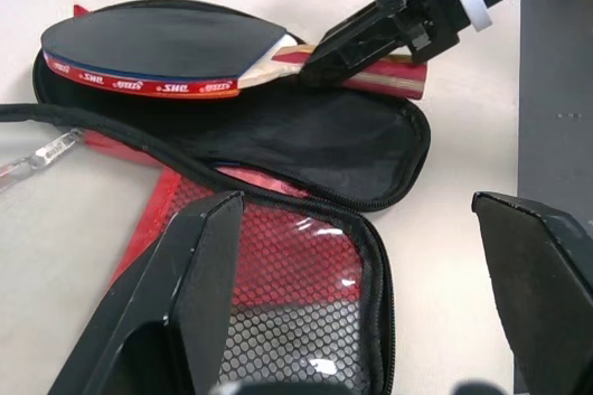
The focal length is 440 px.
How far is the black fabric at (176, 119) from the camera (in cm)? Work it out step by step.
True size: about 23.8 cm
Edges: (35, 95), (423, 161)
Apparent size = sqrt((423 - 35)^2 + (161 - 95)^2) = 394 px
Depth = focal length * true size / apparent size = 440 * 23.8 / 394 = 26.6 cm
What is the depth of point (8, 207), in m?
0.227
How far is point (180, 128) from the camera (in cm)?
25.5
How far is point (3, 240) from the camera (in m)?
0.215
